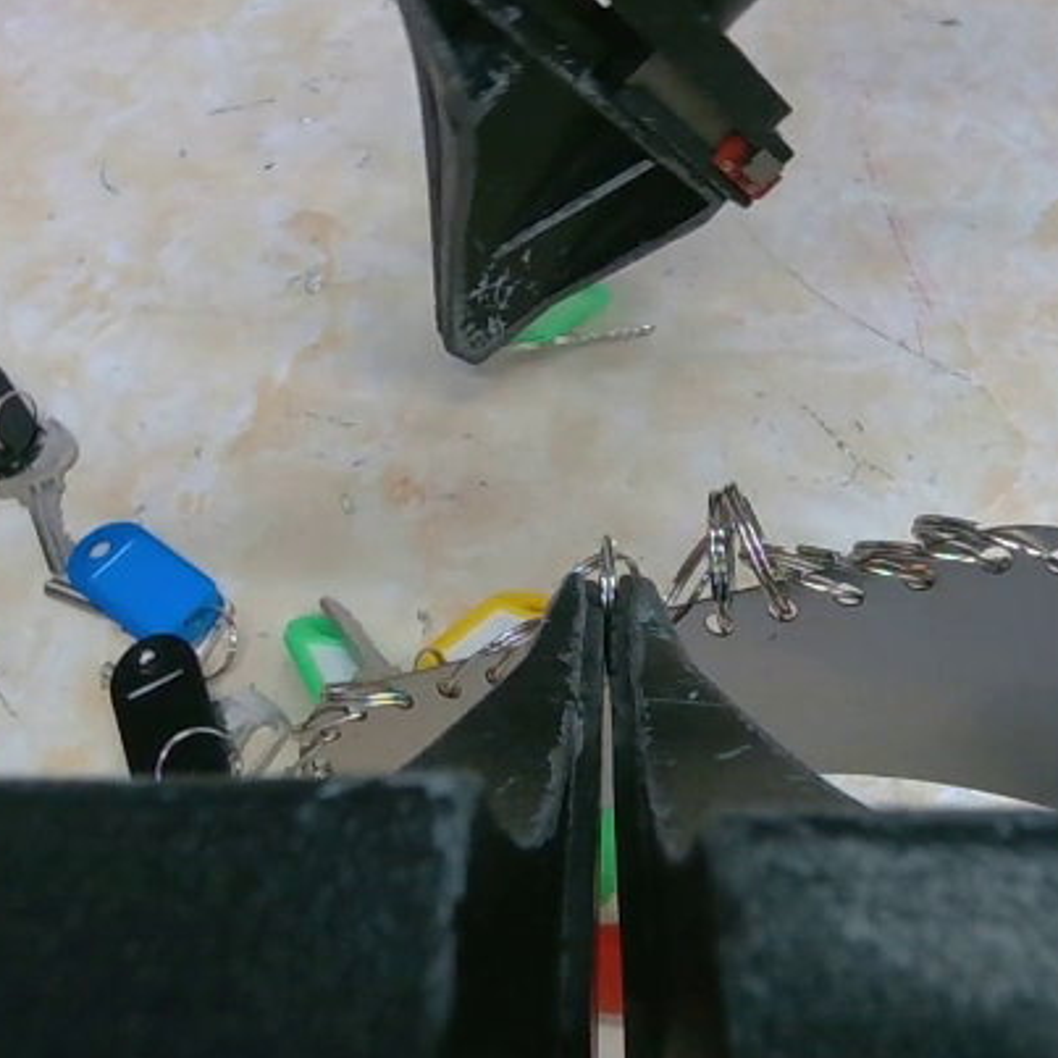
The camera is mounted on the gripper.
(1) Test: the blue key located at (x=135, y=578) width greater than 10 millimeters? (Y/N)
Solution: Y
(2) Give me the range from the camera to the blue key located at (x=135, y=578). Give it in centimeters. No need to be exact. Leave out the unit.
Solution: 26
